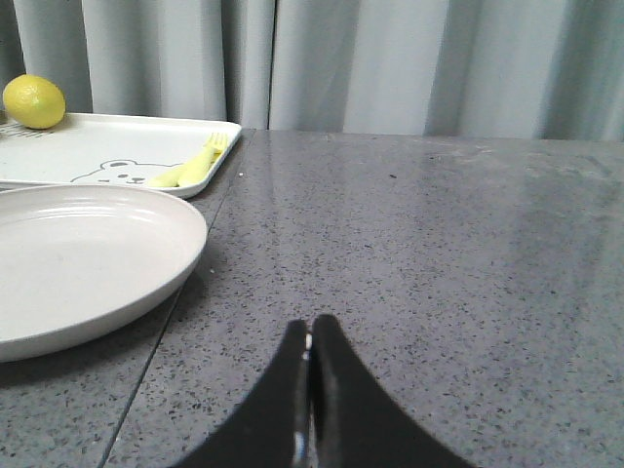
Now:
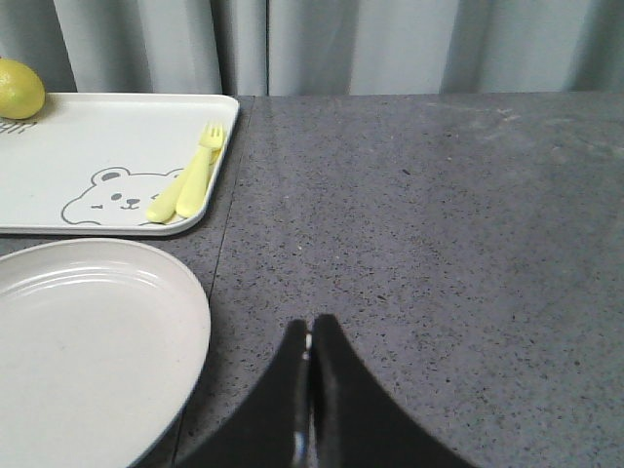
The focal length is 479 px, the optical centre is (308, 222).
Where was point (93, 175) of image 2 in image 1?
[102, 163]
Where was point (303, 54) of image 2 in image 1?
[302, 93]
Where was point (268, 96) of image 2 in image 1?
[268, 129]
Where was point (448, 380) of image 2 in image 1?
[431, 296]
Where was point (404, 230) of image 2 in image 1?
[390, 208]
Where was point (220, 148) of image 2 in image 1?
[222, 152]
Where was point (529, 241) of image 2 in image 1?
[507, 219]
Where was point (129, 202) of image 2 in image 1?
[134, 179]
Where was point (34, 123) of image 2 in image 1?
[51, 132]
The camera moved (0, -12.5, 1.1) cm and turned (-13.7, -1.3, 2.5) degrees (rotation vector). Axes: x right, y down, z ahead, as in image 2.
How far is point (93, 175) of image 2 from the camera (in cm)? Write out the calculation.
Match in image 1: (102, 163)
Lens distortion: small
With the camera's turn undone = (102, 163) rotated by (13.7, 1.3, -2.5) degrees = (98, 52)
Disparity in y = 52 - 175 = -123 px
Pixels from centre = 52 - 222 = -170 px
Depth = (focal length * move down - pixels from centre * move ahead) / disparity = (479 * (-12.5) - (-170) * 1.1) / (-123) = (-5987.5 - (-187)) / (-123) = -5800.5 / (-123) = 47.2 cm
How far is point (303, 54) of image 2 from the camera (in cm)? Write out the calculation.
Match in image 1: (302, 93)
Lens distortion: small
With the camera's turn undone = (302, 93) rotated by (13.7, 1.3, -2.5) degrees = (304, -41)
Disparity in y = -41 - 54 = -95 px
Pixels from centre = -41 - 222 = -263 px
Depth = (focal length * move down - pixels from centre * move ahead) / disparity = (479 * (-12.5) - (-263) * 1.1) / (-95) = (-5987.5 - (-289.3)) / (-95) = -5698.2 / (-95) = 60.0 cm
